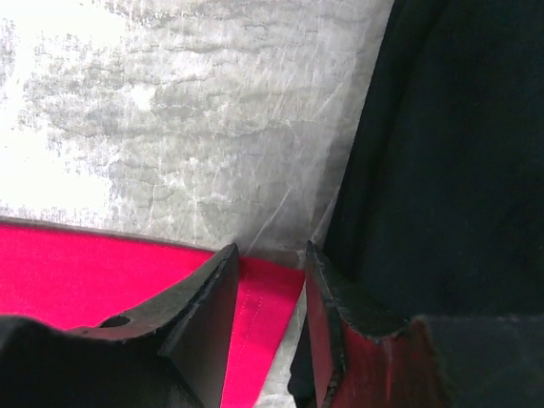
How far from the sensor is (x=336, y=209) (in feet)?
0.468

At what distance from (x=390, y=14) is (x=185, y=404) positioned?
0.127m

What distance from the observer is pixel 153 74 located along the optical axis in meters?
0.122

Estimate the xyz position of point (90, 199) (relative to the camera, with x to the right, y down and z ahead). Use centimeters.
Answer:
(-6.5, -0.2, 13.6)

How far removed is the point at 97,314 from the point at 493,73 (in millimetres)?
171

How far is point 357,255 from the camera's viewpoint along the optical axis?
0.132m

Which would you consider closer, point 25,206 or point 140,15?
point 140,15

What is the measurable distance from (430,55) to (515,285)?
0.102 m

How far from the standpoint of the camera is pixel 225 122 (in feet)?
0.428

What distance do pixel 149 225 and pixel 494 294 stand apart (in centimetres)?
14.2

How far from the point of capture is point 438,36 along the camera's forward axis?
0.108 m

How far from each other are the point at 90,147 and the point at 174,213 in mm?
37

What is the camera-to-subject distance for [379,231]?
5.09 inches

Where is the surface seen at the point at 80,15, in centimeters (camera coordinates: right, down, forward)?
(-5.7, -5.6, 11.3)

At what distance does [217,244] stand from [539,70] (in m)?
0.125

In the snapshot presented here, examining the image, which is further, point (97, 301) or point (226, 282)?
point (97, 301)

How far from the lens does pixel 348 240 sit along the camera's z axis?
133 mm

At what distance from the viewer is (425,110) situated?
0.116 metres

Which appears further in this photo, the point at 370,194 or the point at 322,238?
the point at 322,238

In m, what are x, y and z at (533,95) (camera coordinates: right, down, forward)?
(0.084, -0.035, 0.116)

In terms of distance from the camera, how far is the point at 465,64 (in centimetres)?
11.2
